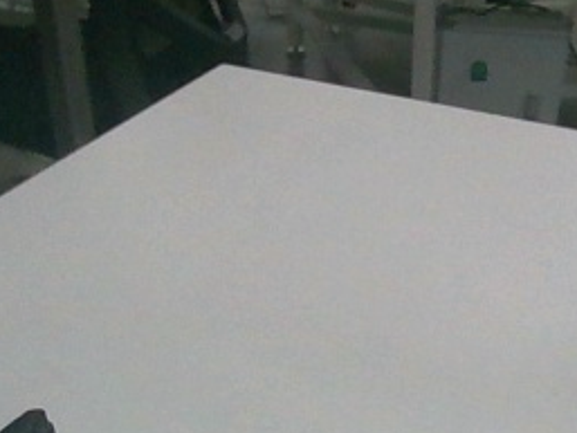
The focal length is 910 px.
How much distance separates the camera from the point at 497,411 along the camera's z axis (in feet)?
1.515

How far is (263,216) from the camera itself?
649 mm

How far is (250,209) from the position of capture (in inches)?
25.85

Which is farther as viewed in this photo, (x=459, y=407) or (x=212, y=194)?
(x=212, y=194)

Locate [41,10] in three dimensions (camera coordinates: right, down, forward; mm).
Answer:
(-305, -257, 1154)

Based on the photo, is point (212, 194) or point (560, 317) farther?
point (212, 194)

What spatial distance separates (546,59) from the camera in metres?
1.792

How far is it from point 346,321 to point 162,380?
4.43 inches

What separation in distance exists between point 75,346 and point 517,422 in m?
0.249

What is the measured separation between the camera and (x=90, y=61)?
1405 mm

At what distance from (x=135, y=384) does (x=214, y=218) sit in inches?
7.12

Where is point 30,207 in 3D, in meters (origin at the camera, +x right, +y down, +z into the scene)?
(-0.184, -0.006, 0.668)

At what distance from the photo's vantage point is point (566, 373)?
19.17 inches

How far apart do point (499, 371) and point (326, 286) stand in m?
0.129

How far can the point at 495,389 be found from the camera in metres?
0.478

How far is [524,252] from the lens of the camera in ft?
1.952

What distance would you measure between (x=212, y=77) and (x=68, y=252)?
0.319 m

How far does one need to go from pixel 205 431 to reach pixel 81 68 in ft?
2.742

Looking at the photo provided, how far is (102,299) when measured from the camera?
0.566 meters

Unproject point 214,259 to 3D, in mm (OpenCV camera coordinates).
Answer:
(-48, 28, 602)
